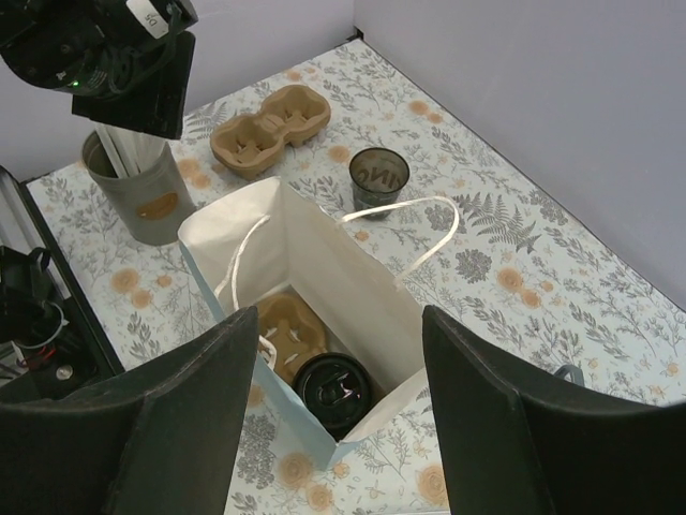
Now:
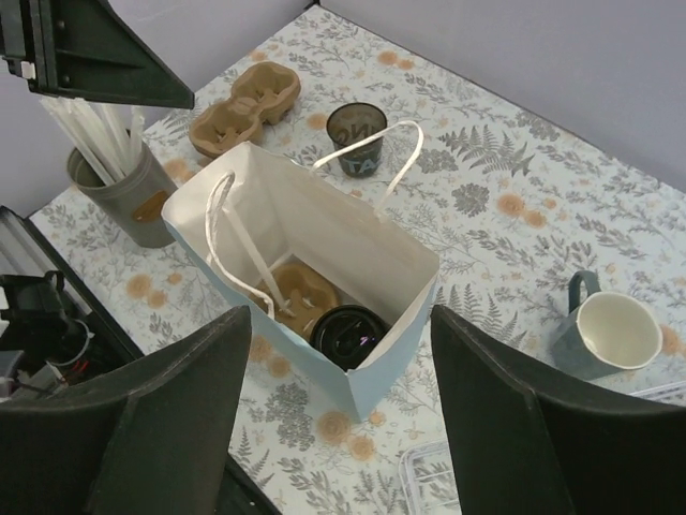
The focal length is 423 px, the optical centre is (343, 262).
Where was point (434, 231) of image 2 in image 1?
[432, 289]
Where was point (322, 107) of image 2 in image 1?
[346, 141]
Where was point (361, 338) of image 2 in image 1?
[345, 390]
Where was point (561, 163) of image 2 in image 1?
[564, 249]
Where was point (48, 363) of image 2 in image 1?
[13, 343]
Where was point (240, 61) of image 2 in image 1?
[275, 76]
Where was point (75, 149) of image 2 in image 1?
[94, 133]
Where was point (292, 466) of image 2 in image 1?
[245, 503]
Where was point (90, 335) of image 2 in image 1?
[64, 322]
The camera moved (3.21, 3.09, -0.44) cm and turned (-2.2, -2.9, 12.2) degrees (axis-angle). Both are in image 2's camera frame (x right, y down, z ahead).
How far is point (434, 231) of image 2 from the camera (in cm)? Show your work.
Match in image 1: (432, 289)
Lens distortion: small
With the camera's turn undone = (432, 289) rotated by (2.2, 2.9, -12.2) degrees = (456, 251)
Shift in x = 456 - 434 = 22 px
Pixels from centre = 456 - 343 = 113 px
Depth = (focal length · move right - pixels from centre · move ahead) / shift = (423 · 3.21 - 113 · (-0.44)) / 22 = (1357.83 - (-49.72)) / 22 = 1407.55 / 22 = 64.0 cm
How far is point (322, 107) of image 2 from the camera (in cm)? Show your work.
Match in image 1: (346, 141)
Lens distortion: small
With the camera's turn undone = (346, 141) rotated by (2.2, 2.9, -12.2) degrees = (340, 123)
Shift in x = 340 - 322 = 18 px
Pixels from centre = 340 - 343 = -3 px
Depth = (focal length · move right - pixels from centre · move ahead) / shift = (423 · 3.21 - (-3) · (-0.44)) / 18 = (1357.83 - 1.32) / 18 = 1356.51 / 18 = 75.4 cm
